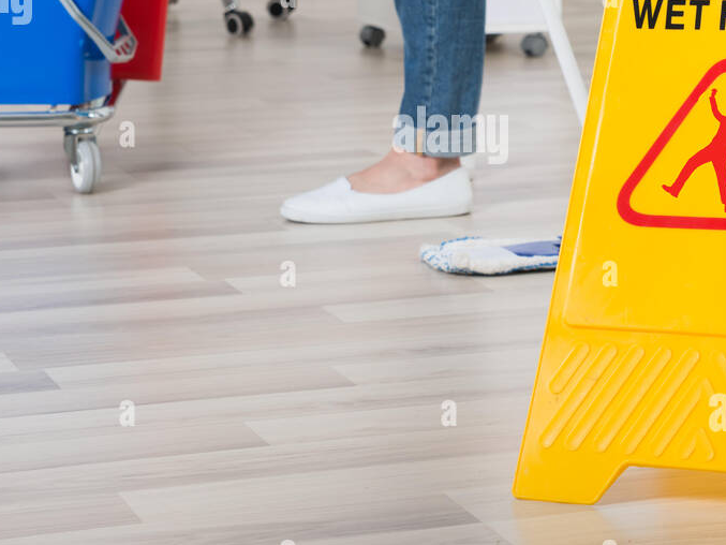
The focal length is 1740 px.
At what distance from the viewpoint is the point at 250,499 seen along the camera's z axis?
1.23 m

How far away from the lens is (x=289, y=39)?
380 cm

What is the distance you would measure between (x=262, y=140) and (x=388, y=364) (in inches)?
46.0

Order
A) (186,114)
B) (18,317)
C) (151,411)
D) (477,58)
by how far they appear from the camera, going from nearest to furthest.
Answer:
(151,411) → (18,317) → (477,58) → (186,114)

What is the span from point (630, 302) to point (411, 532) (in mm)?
218

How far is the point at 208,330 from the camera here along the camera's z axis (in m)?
1.66

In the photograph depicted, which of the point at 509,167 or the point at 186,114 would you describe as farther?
the point at 186,114

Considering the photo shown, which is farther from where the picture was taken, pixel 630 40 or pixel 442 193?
pixel 442 193

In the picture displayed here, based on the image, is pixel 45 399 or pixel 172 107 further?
pixel 172 107

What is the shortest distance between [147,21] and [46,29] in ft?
0.84

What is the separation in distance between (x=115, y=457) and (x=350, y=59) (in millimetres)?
2213

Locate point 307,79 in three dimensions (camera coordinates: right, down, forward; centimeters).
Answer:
(-10, -36, 323)

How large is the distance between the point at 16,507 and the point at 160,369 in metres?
0.34

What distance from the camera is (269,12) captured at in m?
4.04

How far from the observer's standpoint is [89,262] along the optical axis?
1.94 meters

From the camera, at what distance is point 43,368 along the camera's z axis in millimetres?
1552

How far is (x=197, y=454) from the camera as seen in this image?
4.35 ft

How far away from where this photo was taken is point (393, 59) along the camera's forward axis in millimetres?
3447

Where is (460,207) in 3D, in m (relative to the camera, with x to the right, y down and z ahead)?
(0.12, -0.08, 2.11)

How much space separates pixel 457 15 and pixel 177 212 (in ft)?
1.44

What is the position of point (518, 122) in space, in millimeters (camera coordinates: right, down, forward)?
(246, -237, 2739)

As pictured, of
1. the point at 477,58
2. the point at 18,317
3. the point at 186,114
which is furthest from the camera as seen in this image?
the point at 186,114

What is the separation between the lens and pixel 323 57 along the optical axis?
11.5 ft
